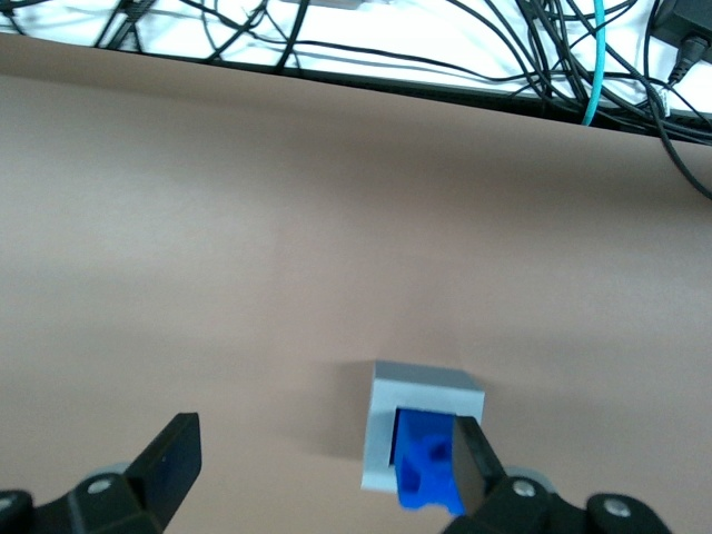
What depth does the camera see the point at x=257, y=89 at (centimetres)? 43.4
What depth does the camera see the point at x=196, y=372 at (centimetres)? 43.1
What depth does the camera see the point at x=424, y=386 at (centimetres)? 34.9
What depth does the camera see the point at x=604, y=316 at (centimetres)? 42.6
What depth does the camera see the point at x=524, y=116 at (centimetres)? 43.0
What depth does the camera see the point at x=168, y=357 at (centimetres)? 43.1
